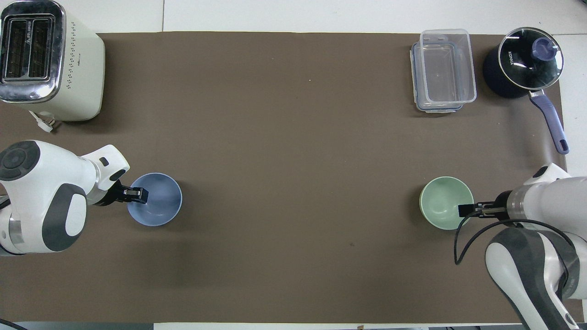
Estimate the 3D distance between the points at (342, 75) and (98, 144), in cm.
70.9
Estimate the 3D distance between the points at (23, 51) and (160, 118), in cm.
32.6
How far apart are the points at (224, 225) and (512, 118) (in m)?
0.850
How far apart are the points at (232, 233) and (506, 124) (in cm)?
81.3
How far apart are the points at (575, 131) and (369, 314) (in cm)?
75.7
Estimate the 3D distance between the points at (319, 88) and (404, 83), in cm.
24.0
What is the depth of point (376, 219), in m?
0.844
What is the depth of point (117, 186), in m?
0.671
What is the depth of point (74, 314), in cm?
81.0
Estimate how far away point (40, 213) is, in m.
0.474
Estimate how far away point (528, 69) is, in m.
0.873
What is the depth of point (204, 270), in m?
0.829
